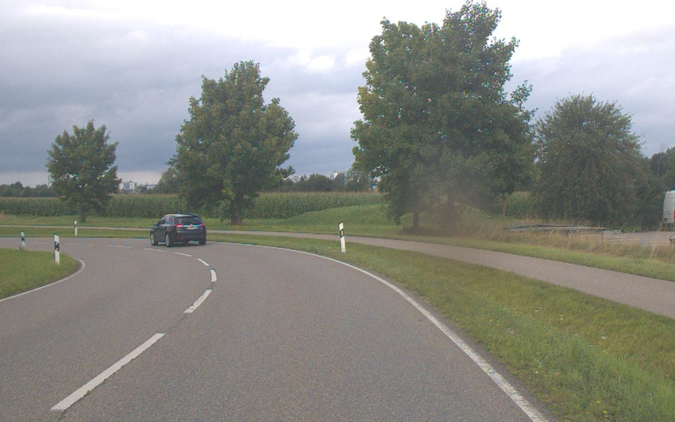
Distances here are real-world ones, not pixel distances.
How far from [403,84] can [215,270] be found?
25866 mm

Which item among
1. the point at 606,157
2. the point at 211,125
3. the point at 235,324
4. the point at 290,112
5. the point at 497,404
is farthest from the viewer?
the point at 290,112

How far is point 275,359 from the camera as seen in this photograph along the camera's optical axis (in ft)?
27.0

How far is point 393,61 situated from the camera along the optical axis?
42.2 m

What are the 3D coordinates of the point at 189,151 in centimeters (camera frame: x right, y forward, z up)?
(-1029, 5704, 393)

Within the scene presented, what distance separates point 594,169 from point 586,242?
848 inches

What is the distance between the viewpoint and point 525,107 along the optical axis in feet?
135

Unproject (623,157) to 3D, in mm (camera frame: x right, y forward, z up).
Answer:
(17807, 50399, 3170)

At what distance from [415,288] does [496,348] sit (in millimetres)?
6652

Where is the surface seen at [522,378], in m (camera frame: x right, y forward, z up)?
(1.65, 7.25, -1.43)

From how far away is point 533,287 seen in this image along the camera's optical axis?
55.5 feet

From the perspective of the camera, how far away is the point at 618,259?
22.1 meters

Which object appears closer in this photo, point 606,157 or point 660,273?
point 660,273

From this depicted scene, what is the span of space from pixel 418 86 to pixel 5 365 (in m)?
35.0

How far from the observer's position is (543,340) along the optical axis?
8.70m

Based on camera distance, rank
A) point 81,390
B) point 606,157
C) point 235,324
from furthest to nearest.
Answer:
point 606,157, point 235,324, point 81,390

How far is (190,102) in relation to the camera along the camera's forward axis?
58339 millimetres

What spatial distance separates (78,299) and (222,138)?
138 ft

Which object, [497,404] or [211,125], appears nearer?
[497,404]

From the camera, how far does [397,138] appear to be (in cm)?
3900

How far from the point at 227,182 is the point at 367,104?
50.6 feet

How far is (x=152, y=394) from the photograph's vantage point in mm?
6804
